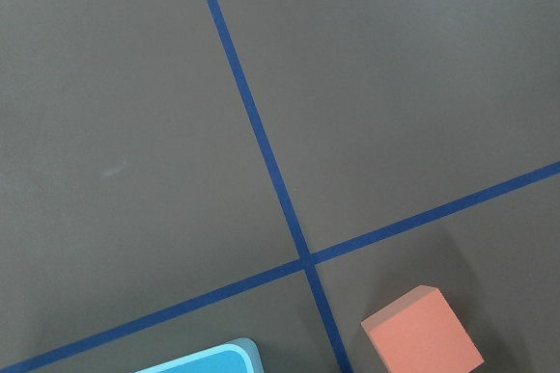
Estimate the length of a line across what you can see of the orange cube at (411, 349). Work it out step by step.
Physical size ≈ 6.5 cm
Endpoints: (386, 365), (458, 320)
Size in the image = sqrt((458 - 386)^2 + (365 - 320)^2) = 85 px
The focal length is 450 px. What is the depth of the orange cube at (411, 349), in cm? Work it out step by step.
Distance = focal length * physical size / size in the image = 450 * 6.5 / 85 = 34.4 cm
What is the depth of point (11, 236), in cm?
42.3
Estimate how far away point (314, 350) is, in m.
0.395
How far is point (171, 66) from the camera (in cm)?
45.6
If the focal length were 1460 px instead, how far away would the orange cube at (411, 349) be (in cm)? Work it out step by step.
Distance = focal length * physical size / size in the image = 1460 * 6.5 / 85 = 111.6 cm
